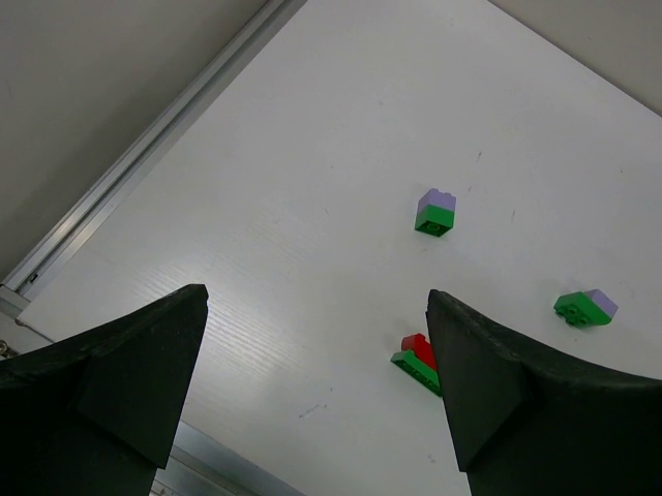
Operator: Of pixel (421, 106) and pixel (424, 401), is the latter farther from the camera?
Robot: no
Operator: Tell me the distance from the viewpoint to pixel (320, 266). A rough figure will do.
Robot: 17 inches
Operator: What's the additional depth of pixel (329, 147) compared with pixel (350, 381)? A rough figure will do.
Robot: 3 inches
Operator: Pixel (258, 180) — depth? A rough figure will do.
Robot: 17 inches
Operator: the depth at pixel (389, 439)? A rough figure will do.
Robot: 15 inches
